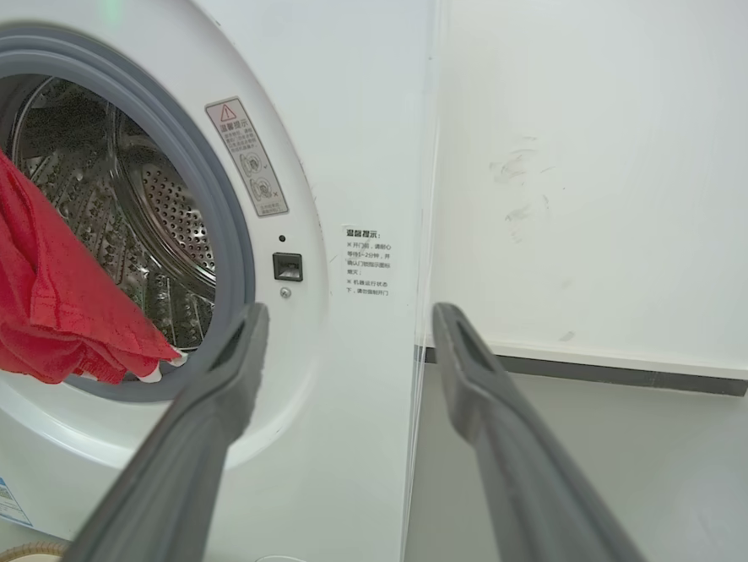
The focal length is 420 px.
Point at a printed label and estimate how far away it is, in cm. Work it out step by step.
Location: (228, 113)
Edge pixels: (221, 102), (277, 214)
Apparent size = √((277 − 221)² + (214 − 102)²) = 125 px
Real size ≈ 8.3 cm
Distance from the camera = focal length × real size ÷ apparent size = 420 × 8.3 ÷ 125 = 27.9 cm
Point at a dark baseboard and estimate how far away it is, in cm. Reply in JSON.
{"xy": [595, 371], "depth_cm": 90.1}
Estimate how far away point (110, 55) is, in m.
0.281
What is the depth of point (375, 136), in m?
0.246
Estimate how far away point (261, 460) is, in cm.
39.4
